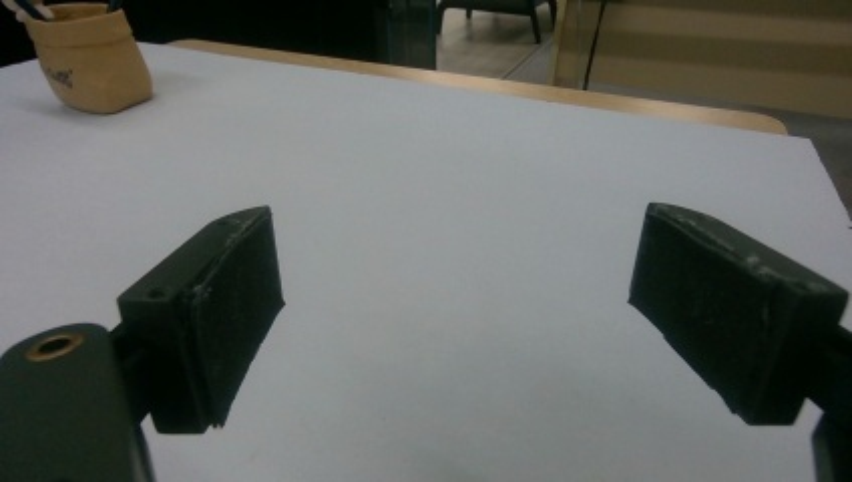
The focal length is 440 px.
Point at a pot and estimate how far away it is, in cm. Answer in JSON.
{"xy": [89, 53], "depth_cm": 36.0}
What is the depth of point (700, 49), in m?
1.276
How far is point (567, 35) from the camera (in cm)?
141.1
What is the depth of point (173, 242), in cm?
24.3
